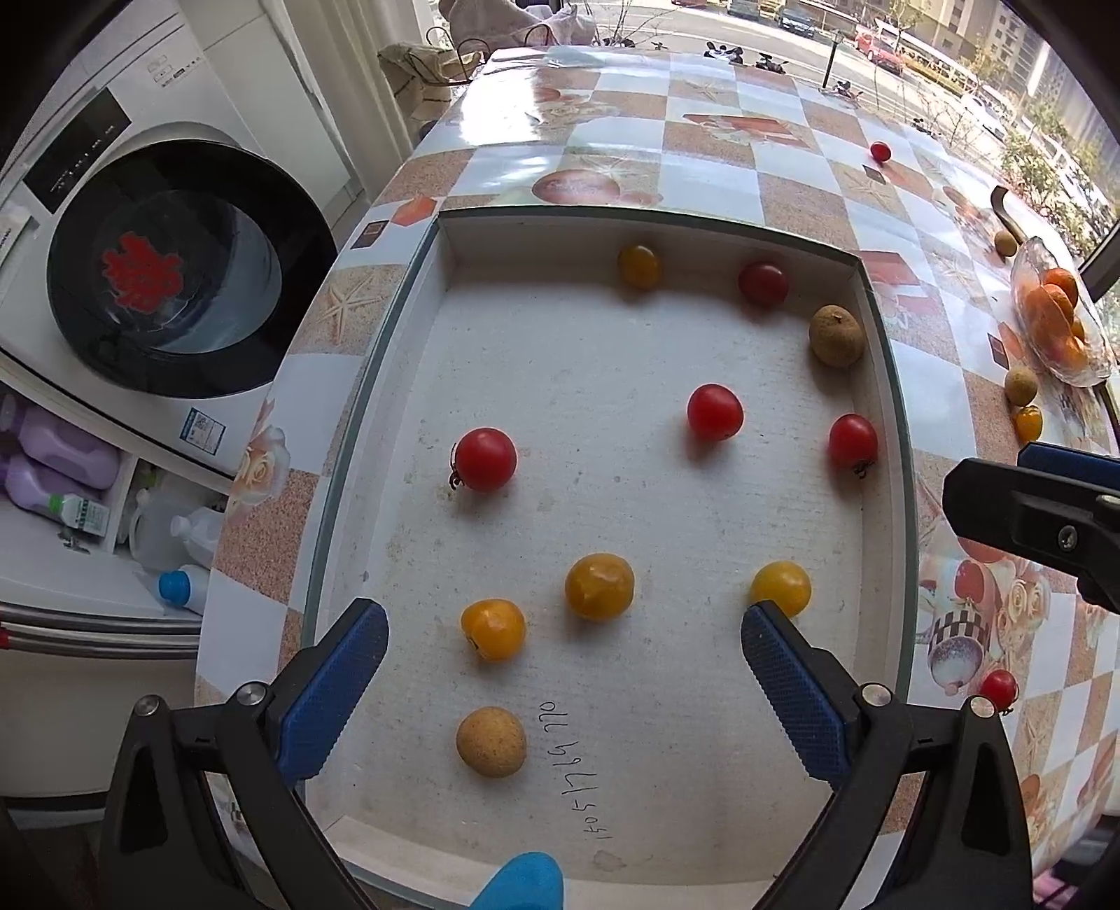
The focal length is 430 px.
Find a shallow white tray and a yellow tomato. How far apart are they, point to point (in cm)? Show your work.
Shallow white tray: pixel (883, 390), depth ≈ 14.0 cm
Yellow tomato: pixel (600, 586), depth ≈ 13.4 cm
Offset in the image plane ≈ 14.0 cm
Depth offset = 14.0 - 13.4 = 0.6 cm
Straight-line distance = sqrt(offset in the image plane^2 + depth offset^2) = sqrt(14.0^2 + 0.6^2) = 14.0 cm
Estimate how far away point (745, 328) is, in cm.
18.0
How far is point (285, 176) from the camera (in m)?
0.303
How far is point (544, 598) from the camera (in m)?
0.153
